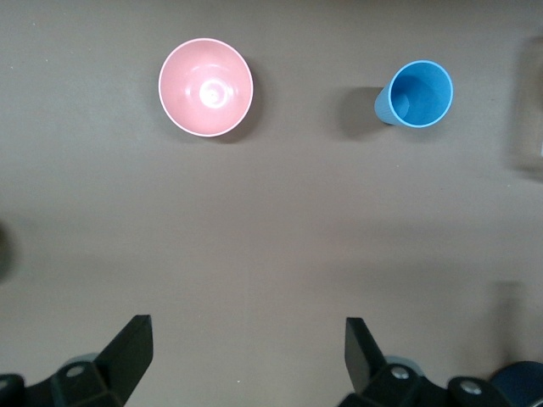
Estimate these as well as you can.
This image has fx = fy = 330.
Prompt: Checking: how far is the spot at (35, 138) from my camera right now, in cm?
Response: Approximately 53.6 cm.

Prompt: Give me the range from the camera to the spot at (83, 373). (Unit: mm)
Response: Approximately 104 mm.

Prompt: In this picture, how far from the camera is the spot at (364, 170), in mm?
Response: Approximately 539 mm.

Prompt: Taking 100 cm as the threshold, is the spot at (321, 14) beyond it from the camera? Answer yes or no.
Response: No.

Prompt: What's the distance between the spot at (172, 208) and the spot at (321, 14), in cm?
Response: Approximately 39.0 cm.

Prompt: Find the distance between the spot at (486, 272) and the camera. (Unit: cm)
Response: Approximately 56.3 cm.

